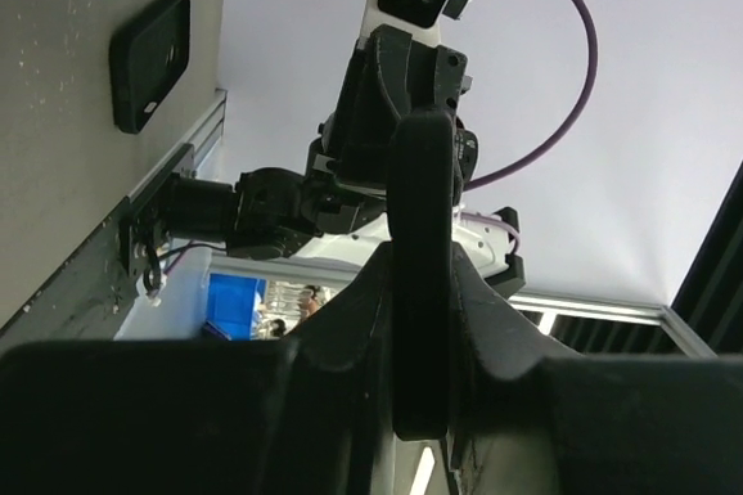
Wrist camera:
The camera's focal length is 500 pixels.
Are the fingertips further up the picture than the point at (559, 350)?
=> Yes.
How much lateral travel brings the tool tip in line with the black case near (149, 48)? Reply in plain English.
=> I need to move sideways to line up with the black case near (149, 48), and the move is 21.1cm left.
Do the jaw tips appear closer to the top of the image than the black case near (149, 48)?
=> No.
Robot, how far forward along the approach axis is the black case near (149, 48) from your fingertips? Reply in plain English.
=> In the gripper's forward direction, the gap from the tips to the black case near (149, 48) measures 24.8cm.
